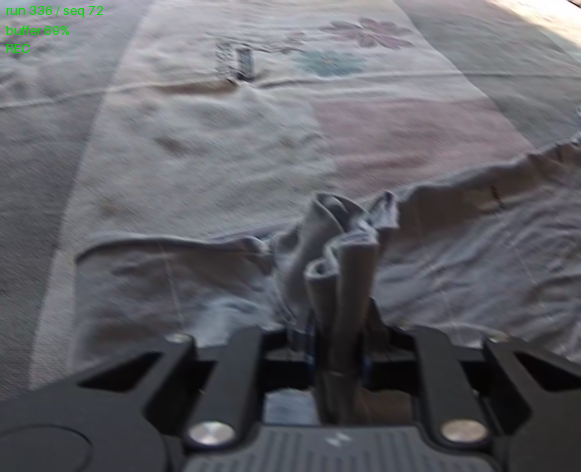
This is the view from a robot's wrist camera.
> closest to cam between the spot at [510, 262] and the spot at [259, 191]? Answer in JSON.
{"answer": "spot at [510, 262]"}
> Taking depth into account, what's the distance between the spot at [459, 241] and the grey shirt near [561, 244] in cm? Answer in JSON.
{"answer_cm": 6.9}
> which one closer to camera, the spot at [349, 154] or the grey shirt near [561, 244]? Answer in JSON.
{"answer": "grey shirt near [561, 244]"}
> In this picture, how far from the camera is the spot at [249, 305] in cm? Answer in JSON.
{"answer_cm": 19.3}
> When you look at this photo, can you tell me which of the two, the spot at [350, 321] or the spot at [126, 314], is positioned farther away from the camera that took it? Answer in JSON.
{"answer": "spot at [126, 314]"}
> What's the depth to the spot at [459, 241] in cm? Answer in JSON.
{"answer_cm": 22.3}
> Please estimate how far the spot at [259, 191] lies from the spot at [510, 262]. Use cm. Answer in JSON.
{"answer_cm": 14.9}
